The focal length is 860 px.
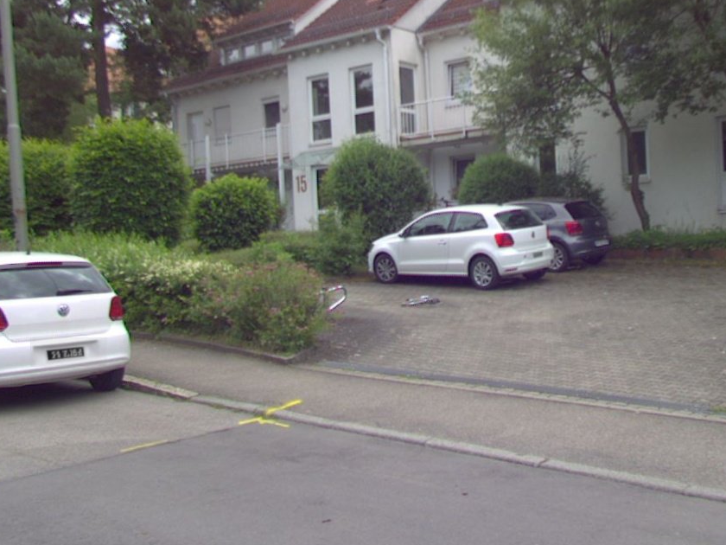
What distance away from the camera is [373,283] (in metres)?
10.2

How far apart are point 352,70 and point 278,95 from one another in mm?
3081

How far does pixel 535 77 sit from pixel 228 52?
1655 cm

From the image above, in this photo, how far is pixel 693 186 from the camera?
1739 cm

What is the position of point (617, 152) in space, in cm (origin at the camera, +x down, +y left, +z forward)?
(-280, -615, 2043)

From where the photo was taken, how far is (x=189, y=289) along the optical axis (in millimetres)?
9822

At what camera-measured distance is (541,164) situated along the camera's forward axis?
15.4 metres

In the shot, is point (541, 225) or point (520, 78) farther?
point (520, 78)

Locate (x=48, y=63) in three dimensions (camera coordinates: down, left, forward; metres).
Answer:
(-7.16, 11.04, 30.75)

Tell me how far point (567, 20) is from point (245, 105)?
15.7 m

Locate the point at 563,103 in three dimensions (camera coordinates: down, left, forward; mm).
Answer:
(-4102, -5039, 21192)

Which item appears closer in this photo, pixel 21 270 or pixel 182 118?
pixel 21 270

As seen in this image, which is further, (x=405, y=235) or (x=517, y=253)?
(x=405, y=235)

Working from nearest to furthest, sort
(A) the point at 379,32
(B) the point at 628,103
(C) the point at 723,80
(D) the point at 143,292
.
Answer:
(D) the point at 143,292 → (C) the point at 723,80 → (B) the point at 628,103 → (A) the point at 379,32

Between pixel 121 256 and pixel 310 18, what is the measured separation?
19167 mm

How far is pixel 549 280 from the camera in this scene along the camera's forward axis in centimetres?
955

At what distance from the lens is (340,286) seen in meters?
9.82

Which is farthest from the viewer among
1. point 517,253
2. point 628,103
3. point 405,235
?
point 628,103

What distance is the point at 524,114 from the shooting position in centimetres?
2054

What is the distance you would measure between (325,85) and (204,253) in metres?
17.6

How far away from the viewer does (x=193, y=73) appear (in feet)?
108

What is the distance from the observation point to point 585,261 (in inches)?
419

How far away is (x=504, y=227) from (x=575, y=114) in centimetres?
535
